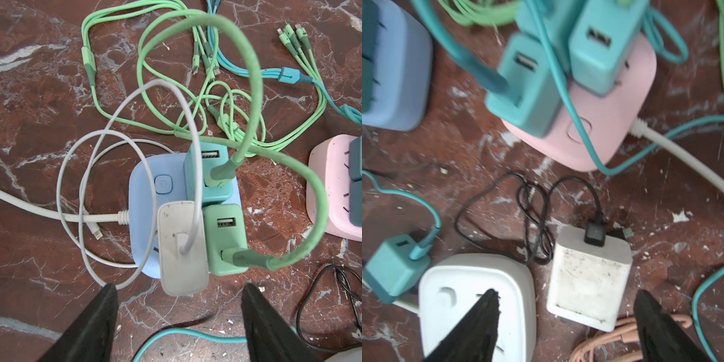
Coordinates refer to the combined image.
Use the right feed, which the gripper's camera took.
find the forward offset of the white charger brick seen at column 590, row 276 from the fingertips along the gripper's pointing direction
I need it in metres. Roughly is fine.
0.04
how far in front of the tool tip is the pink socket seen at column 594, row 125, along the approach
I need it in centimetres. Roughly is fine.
8
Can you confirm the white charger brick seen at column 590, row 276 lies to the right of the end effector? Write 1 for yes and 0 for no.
1
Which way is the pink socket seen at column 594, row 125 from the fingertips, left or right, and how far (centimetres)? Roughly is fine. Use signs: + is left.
-2
